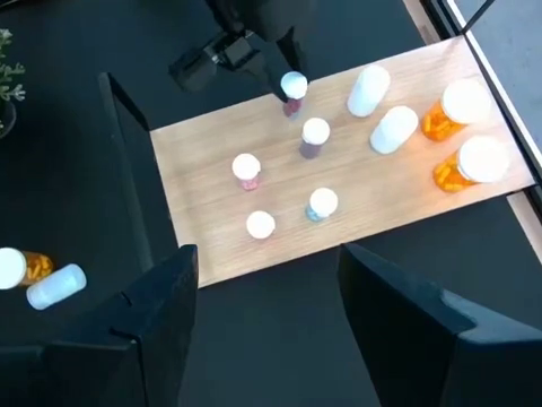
**Question:** Would a coin placed midway between the cap at pixel (x=483, y=157) and the bottle at pixel (x=370, y=88) be on the left of the bottle at pixel (x=370, y=88) in the photo?
**Answer:** no

**Question:** After releasing the bottle at pixel (x=370, y=88), which way in the camera image should the wrist move to get to the cap at pixel (x=483, y=157), right or left?
**Answer:** right

